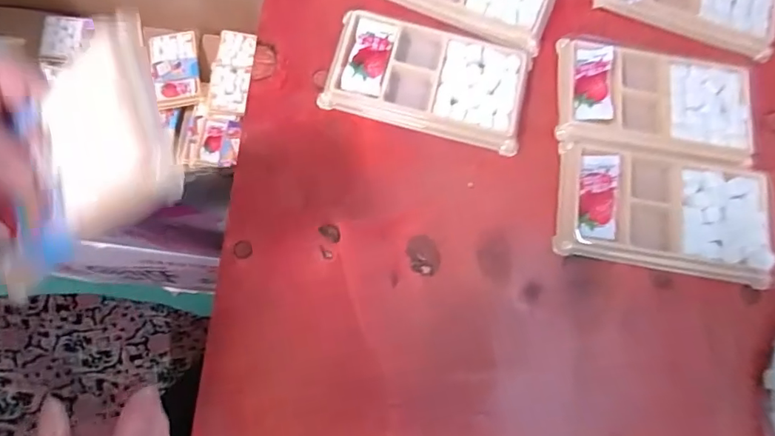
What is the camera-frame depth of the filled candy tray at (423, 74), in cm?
34.4
